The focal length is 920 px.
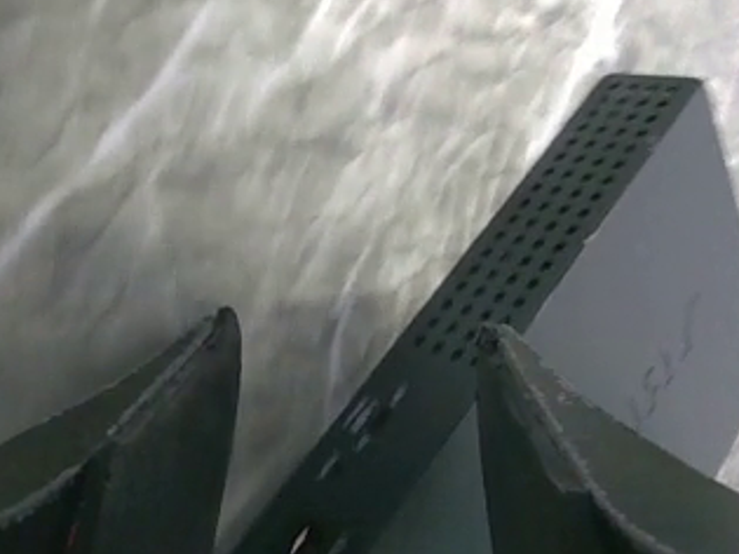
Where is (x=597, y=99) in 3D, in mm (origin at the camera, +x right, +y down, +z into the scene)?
(53, -41, 212)

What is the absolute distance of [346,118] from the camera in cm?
16.4

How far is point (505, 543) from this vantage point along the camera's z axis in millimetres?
111

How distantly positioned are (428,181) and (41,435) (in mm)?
103

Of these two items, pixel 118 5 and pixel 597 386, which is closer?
pixel 118 5

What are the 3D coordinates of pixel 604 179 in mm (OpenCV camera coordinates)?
(50, -21, 194)

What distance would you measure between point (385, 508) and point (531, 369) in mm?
52

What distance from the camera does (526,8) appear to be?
0.632 feet

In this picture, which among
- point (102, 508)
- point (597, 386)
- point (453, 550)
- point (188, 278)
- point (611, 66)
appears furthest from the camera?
point (611, 66)

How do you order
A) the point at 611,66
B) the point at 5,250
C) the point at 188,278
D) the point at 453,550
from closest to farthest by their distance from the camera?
the point at 5,250, the point at 188,278, the point at 453,550, the point at 611,66

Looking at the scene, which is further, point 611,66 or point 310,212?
point 611,66

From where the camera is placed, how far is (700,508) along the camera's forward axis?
0.076 m

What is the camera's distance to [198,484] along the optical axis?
0.396 feet

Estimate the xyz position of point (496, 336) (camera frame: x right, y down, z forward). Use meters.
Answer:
(0.019, 0.009, 0.136)

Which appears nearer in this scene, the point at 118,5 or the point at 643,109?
the point at 118,5

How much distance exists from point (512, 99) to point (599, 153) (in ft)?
0.076

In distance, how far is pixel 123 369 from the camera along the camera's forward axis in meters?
0.143

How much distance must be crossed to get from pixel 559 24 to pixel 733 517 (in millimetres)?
149

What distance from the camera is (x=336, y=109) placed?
0.162m

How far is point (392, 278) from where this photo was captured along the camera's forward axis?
18.0 cm

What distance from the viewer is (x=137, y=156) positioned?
13.8 cm

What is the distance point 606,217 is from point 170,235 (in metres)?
0.091
